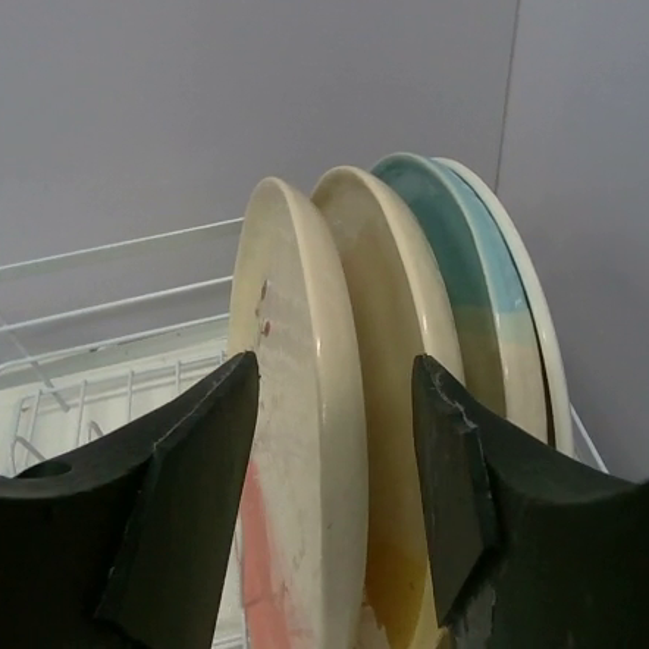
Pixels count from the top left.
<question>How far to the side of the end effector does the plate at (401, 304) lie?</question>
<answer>Right 2cm.</answer>
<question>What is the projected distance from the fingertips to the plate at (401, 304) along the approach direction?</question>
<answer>3cm.</answer>
